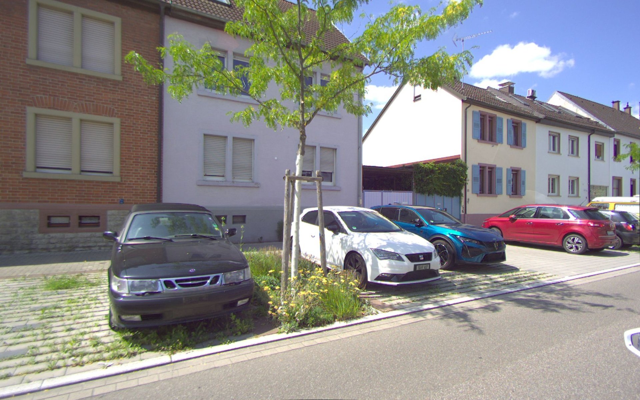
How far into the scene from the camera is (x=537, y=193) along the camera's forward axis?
21.9m

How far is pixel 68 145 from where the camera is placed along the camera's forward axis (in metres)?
9.22

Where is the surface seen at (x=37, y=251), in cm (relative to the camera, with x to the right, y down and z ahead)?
(-723, 120, 833)

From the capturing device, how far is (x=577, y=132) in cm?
2446

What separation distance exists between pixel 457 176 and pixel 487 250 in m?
10.7

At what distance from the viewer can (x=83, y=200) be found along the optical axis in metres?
9.32

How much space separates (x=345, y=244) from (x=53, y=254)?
728cm

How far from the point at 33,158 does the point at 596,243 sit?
17.0 meters

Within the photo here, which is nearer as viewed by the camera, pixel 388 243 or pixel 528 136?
pixel 388 243

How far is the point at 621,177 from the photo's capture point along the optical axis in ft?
92.7

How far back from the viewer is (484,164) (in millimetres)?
19030

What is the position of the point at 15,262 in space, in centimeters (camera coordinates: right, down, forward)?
(-657, 124, 704)

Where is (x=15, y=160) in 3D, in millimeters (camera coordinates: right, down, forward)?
(-8053, -1064, 8600)

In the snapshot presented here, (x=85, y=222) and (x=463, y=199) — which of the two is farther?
(x=463, y=199)

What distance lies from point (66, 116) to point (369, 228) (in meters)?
9.08

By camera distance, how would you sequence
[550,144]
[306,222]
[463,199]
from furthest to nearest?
[550,144] → [463,199] → [306,222]

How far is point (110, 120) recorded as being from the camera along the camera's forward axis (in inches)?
385

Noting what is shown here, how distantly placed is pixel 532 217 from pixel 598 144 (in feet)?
68.1

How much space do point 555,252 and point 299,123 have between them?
9835mm

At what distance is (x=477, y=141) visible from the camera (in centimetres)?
1865

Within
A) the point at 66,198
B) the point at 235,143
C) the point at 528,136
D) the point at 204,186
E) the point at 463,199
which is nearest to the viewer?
the point at 66,198

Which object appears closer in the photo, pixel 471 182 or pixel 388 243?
pixel 388 243

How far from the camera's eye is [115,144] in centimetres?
970
